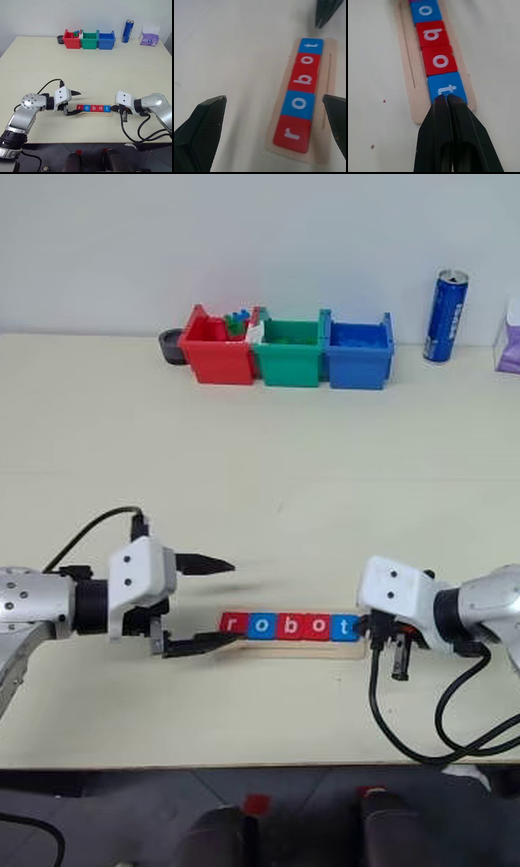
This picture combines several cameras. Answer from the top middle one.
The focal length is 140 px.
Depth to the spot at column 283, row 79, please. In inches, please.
It's 6.3 in away.

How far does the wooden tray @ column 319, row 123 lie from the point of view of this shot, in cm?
11.9 cm or so.

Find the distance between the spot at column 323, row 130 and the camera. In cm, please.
Approximately 11.5 cm.

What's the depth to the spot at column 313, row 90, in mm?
131 mm from the camera.

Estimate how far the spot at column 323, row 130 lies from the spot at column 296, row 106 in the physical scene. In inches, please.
About 1.2 in.

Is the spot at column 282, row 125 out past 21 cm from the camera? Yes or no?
no

